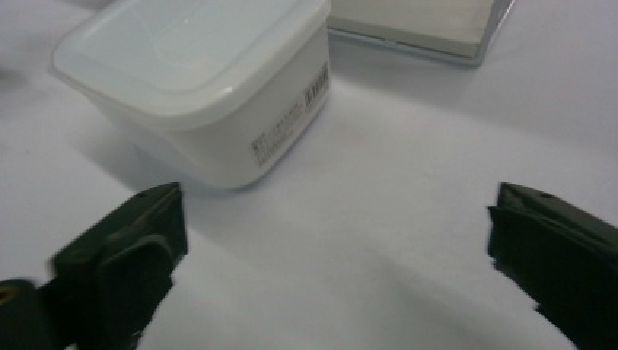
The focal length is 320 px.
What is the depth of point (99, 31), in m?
0.175
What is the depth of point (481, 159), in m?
0.160
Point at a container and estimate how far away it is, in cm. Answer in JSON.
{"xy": [203, 88], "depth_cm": 12.0}
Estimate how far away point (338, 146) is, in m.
0.179
